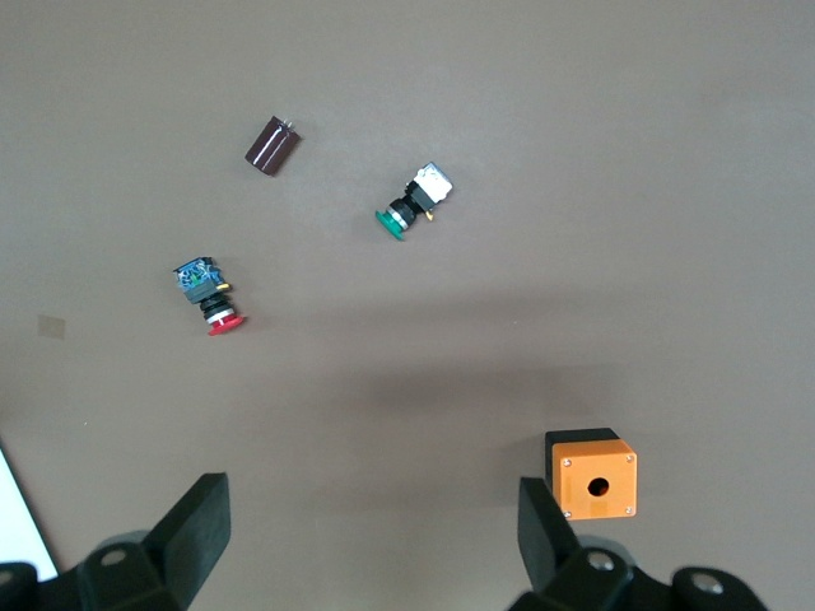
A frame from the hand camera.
finger-to-orange box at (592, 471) gap:
0.404 m
